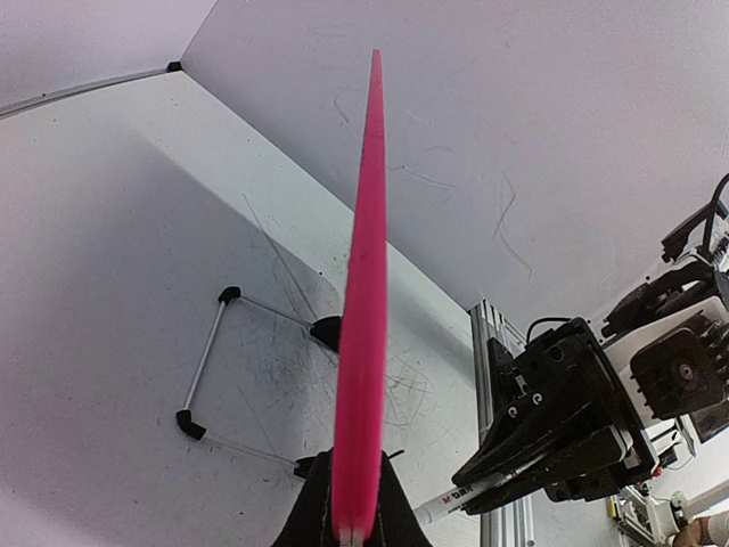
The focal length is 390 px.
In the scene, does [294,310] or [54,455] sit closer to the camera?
[54,455]

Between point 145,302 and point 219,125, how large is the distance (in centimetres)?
35.4

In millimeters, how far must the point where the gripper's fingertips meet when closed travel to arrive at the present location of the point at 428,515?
75

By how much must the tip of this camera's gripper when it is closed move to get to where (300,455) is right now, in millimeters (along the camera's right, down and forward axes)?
(-47, 109, 209)

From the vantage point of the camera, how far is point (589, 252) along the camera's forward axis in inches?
25.60

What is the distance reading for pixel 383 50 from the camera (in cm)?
55.3

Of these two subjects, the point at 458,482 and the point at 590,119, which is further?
the point at 590,119

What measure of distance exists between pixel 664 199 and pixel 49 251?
0.90 metres

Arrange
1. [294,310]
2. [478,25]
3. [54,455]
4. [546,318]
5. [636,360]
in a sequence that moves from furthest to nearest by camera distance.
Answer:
[546,318] > [478,25] > [294,310] > [54,455] > [636,360]

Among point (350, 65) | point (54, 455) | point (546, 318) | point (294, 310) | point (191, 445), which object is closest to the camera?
point (54, 455)

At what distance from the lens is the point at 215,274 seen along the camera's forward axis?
36.9 centimetres

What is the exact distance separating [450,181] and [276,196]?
0.30 meters

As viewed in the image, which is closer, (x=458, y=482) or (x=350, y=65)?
(x=458, y=482)

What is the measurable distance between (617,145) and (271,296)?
2.008ft

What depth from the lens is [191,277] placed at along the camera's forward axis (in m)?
0.34

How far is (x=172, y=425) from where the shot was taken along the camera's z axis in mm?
246

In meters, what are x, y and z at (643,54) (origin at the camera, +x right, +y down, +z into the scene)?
(0.480, -0.353, 0.453)

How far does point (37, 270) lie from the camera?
232 millimetres

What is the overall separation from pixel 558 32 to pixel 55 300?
720 mm

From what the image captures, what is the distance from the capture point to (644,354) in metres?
0.13

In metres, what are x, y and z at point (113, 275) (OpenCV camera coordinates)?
(-0.203, 0.007, 0.283)

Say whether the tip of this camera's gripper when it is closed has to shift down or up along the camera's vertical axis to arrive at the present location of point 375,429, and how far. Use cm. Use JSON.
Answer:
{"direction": "up", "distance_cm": 2.7}

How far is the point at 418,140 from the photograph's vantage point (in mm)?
617

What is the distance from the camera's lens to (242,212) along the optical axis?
1.495 feet

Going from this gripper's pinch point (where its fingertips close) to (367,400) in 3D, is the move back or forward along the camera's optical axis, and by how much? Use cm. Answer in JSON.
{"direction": "back", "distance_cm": 3.8}

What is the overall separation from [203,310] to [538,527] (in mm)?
535

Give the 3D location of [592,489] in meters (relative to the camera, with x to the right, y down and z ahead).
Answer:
(0.135, 0.126, 0.166)
